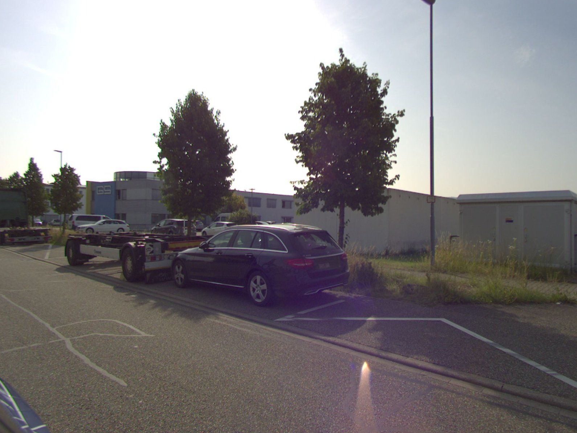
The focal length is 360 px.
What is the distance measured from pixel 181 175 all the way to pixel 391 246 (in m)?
9.53

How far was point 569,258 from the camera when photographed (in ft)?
31.4

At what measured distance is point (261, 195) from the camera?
229 feet

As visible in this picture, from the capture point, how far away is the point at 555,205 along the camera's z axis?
32.2 feet

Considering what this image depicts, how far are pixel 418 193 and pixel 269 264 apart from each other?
46.2 feet

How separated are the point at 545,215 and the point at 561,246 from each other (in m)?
0.91

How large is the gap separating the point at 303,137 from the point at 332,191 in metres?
1.39

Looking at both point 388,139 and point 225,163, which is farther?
point 225,163

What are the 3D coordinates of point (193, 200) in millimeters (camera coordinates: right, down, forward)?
(-3368, -546, 12929)

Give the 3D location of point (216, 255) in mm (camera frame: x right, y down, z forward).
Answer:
(-1463, 764, 7463)

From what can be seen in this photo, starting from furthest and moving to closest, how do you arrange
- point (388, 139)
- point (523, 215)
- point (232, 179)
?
point (232, 179)
point (523, 215)
point (388, 139)

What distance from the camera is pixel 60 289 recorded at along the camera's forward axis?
861 centimetres

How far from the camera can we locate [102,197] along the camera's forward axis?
5398 cm

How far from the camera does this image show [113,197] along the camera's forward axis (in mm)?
52692

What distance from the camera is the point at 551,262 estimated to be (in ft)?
32.3

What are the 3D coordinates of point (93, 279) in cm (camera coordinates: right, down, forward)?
(-556, 174, 1049)

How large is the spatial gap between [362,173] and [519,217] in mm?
5721

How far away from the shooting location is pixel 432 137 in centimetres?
1079

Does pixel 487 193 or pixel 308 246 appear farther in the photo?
pixel 487 193

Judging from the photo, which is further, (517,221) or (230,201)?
(230,201)

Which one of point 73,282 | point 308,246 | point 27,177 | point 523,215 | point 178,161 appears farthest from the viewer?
point 27,177

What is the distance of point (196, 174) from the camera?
13281 millimetres

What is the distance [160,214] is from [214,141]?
136 feet
